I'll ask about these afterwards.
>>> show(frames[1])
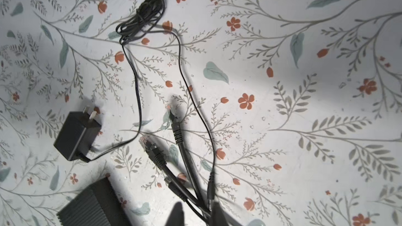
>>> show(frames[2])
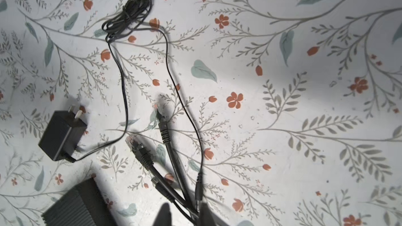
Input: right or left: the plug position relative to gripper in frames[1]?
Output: left
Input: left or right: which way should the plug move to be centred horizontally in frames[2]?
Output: right
